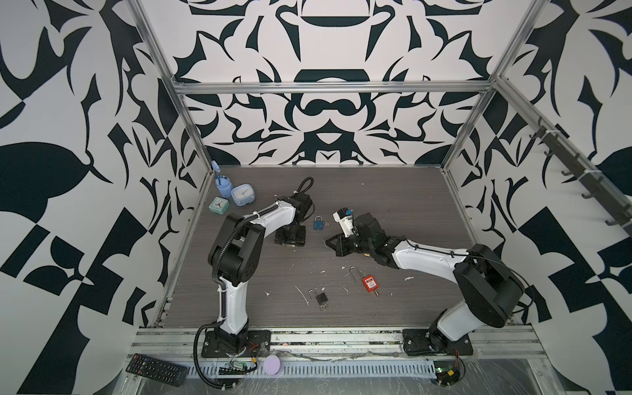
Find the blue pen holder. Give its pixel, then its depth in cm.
(224, 185), 106.1 cm
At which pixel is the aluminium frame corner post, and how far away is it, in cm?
(179, 97), 97.0 cm
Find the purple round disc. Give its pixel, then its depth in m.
(272, 365), 0.643 m
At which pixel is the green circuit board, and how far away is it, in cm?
(236, 368), 73.2 cm
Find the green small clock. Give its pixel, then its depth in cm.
(218, 205), 105.7 cm
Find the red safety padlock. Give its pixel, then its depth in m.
(369, 281), 0.862 m
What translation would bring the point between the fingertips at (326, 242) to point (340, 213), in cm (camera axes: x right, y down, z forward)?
4.4, -10.6, -5.9
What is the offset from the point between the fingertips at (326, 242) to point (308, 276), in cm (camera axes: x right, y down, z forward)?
-6.2, 13.0, 3.1
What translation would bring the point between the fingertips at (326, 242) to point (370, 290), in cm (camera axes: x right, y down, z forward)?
15.0, 16.3, -1.5
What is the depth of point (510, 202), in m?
0.878
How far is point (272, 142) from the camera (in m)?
1.173
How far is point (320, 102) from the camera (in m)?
1.043
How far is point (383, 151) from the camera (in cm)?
123.4
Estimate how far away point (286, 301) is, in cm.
84.2
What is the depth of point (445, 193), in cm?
118.5
